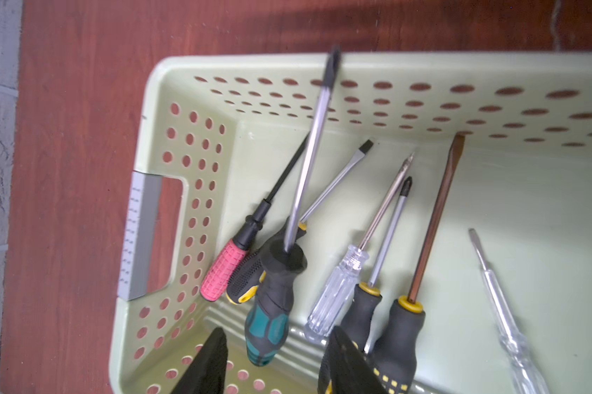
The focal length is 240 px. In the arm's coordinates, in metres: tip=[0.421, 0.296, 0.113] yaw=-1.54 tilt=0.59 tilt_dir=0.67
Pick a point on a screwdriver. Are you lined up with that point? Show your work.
Screwdriver: pixel (268, 312)
Going straight down, the gripper lands at: (327, 280)
Offset right in the image ~ -0.035 m
Offset up in the image ~ -0.016 m
Image right, in the arm's axes = (cos(yaw), sin(yaw)) = (cos(-1.54), sin(-1.54)) = (0.031, -1.000)
Image up, in the arm's axes = (-sin(yaw), cos(yaw)) = (1.000, 0.031)
Move = offset right * image right + offset up * image up = -0.035 * (0.031, -1.000) + (-0.016) * (1.000, 0.031) = (-0.017, 0.035) m
New position = tip + move = (0.421, 0.296) + (-0.017, 0.035) = (0.404, 0.331) m
Distance to move = sqrt((-0.017)**2 + 0.035**2) = 0.039 m
Lined up (within 0.02 m)? 0.039 >= 0.02, so no
